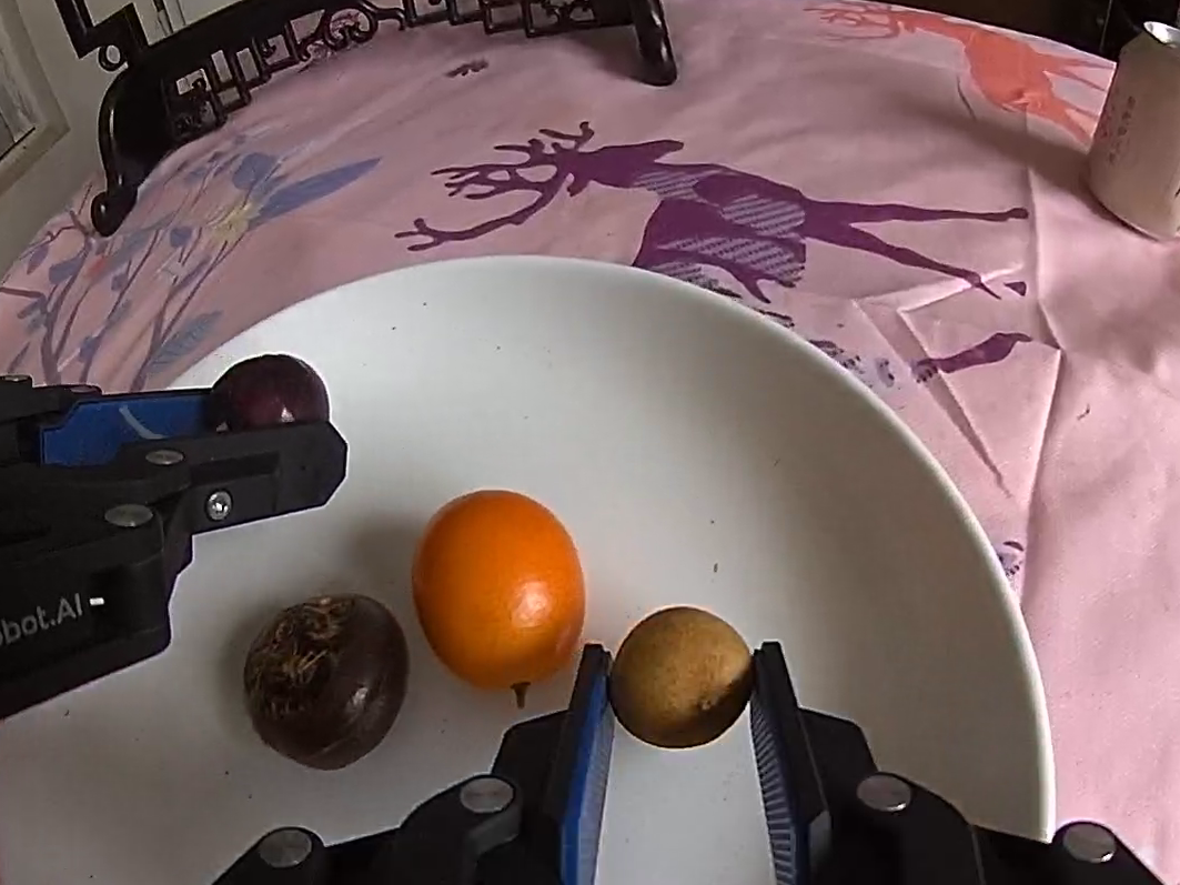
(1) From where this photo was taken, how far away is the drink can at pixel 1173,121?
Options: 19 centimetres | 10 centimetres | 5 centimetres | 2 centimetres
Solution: 19 centimetres
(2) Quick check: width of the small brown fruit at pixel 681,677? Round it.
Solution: 2 centimetres
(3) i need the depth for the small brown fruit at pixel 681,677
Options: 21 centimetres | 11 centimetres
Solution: 11 centimetres
